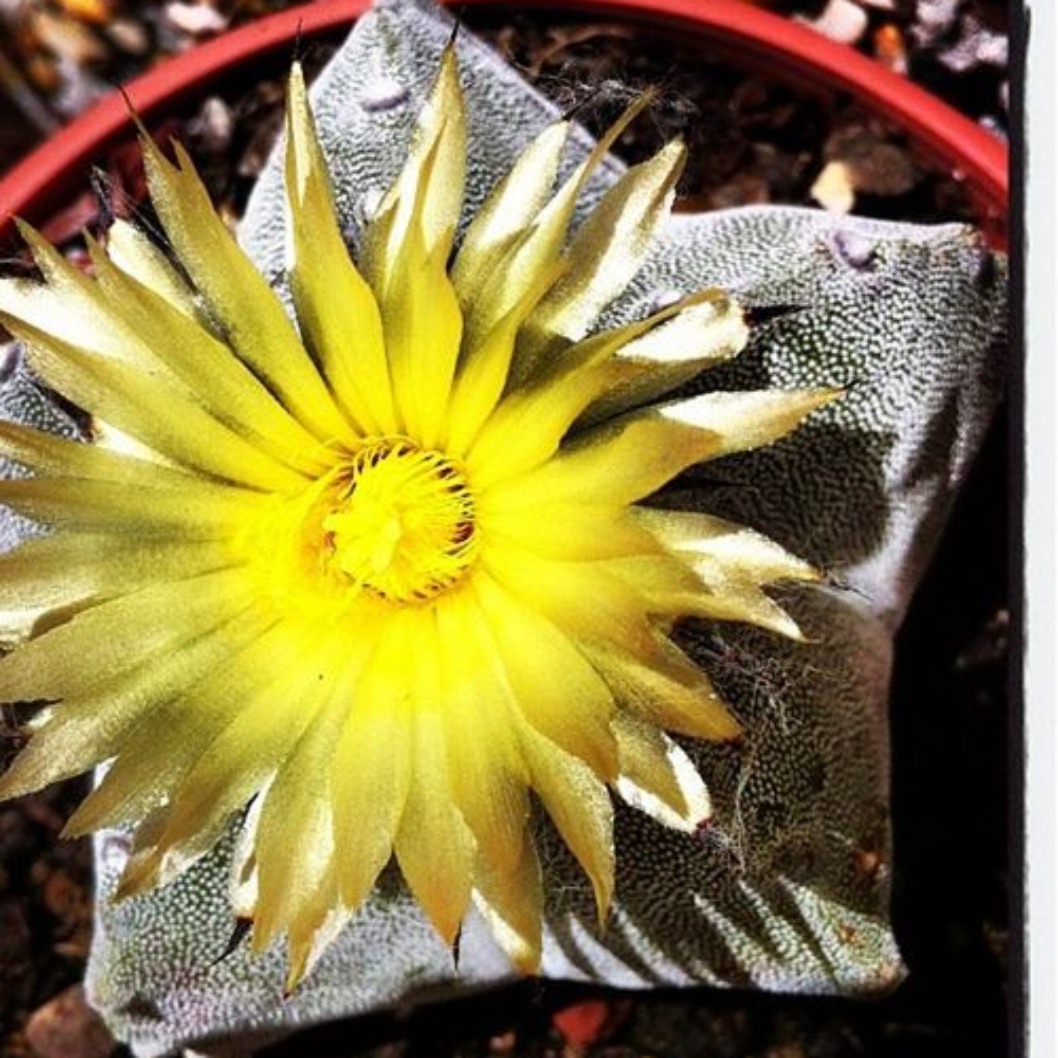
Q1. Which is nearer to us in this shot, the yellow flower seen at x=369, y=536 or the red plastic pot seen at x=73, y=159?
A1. the yellow flower

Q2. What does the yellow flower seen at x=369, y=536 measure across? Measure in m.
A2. approx. 0.069m

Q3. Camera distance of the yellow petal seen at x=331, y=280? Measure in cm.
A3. approx. 18.6cm

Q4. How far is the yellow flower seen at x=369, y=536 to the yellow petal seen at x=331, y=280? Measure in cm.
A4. approx. 1.9cm

